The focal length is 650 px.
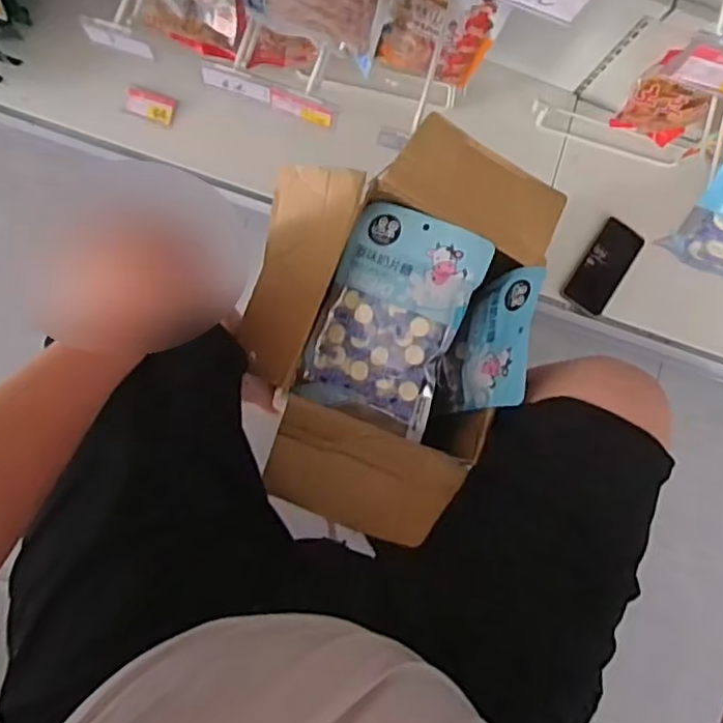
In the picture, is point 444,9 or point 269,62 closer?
point 444,9

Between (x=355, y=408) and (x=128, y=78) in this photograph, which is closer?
(x=355, y=408)

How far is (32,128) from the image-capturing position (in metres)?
1.067

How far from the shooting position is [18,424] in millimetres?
412

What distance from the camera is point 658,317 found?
1.070 metres

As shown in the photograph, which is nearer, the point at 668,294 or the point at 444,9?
the point at 444,9

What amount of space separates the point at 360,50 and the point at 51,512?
0.501 metres

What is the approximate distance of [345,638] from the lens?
476mm

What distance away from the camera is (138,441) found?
53.1 cm

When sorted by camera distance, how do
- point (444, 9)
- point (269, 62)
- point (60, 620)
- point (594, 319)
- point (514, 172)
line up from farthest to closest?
1. point (594, 319)
2. point (269, 62)
3. point (444, 9)
4. point (514, 172)
5. point (60, 620)

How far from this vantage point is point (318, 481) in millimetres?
661

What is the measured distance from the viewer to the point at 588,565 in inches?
23.48

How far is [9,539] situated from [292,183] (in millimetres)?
445

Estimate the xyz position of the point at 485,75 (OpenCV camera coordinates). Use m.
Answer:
(0.200, -0.463, 1.016)

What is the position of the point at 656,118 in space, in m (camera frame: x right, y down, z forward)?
(0.443, -0.365, 0.937)

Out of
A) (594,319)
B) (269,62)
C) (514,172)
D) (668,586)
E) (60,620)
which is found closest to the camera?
(60,620)

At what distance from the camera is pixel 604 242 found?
3.426ft

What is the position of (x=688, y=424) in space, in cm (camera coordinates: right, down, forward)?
(60.0, 11.4, 117.5)

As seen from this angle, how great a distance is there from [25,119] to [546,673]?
104.8cm

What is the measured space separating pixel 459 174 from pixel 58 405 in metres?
0.462

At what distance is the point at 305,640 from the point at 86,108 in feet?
3.024

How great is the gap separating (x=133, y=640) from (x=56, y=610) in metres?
0.065

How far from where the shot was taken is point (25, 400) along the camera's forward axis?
42.5cm
